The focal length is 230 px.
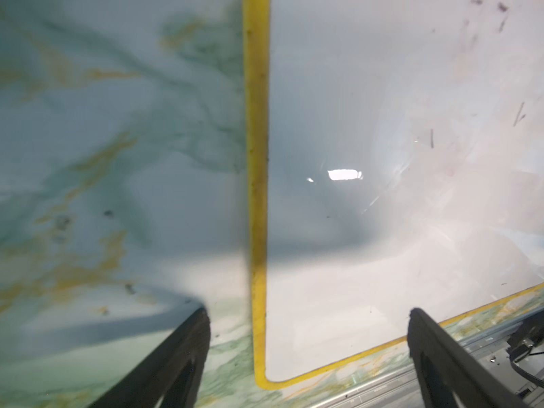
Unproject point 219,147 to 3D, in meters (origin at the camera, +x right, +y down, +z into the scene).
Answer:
(-0.015, -0.016, 0.068)

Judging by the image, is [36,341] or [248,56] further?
[36,341]

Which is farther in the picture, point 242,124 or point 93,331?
point 93,331

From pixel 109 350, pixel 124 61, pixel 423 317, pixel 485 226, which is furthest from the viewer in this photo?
pixel 485 226

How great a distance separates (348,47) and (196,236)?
0.240 feet

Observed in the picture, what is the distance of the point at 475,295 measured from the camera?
17.4 cm

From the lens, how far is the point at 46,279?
80 mm

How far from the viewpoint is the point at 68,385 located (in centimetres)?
10.7

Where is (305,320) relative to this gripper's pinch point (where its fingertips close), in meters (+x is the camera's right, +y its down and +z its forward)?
(0.005, 0.013, 0.029)

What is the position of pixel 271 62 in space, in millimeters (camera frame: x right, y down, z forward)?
(0, -35, 59)

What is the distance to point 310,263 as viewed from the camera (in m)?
0.104

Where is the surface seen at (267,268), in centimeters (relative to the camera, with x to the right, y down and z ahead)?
(-0.1, 2.5, 9.9)

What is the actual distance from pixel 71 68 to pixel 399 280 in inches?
6.21

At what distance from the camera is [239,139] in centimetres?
6.8

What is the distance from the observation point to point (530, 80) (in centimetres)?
7.7

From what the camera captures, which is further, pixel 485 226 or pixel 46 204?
pixel 485 226

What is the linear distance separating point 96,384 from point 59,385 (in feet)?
0.038

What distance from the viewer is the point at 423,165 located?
0.087m

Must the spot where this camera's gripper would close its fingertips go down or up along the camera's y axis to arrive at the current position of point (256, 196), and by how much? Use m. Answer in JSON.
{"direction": "up", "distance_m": 0.048}

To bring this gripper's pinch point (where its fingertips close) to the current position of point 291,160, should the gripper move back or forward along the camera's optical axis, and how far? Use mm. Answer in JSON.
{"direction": "back", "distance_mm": 21}

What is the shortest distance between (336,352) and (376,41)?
169 mm

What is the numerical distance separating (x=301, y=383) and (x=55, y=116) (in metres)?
0.187

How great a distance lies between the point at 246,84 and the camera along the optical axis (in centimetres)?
6.1

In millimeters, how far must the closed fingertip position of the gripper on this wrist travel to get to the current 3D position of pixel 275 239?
35

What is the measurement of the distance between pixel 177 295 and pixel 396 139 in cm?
10.0

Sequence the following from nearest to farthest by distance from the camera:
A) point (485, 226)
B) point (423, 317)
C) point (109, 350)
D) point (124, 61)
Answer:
point (124, 61)
point (423, 317)
point (109, 350)
point (485, 226)

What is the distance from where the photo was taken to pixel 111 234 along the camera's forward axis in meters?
0.076
